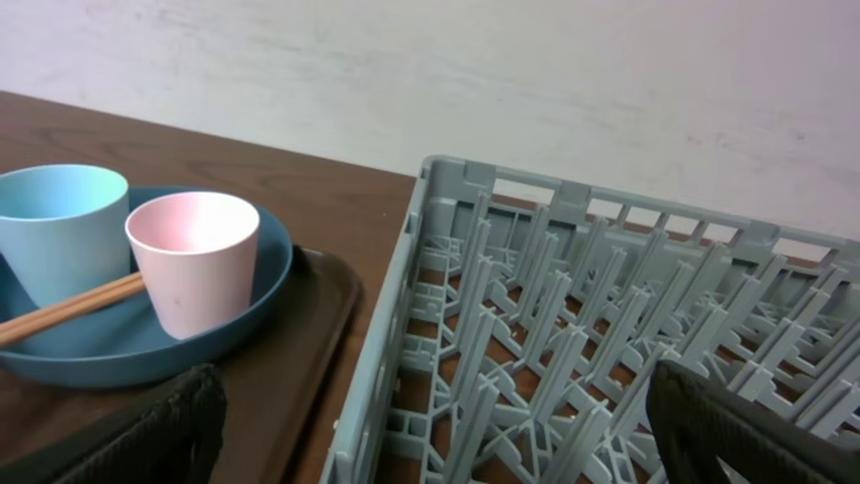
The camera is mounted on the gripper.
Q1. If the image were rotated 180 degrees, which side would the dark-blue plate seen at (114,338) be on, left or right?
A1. right

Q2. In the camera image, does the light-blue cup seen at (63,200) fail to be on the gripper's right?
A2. yes

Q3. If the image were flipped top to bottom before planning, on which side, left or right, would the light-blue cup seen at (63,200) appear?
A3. left

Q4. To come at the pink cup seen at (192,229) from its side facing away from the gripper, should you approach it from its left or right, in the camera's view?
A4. left

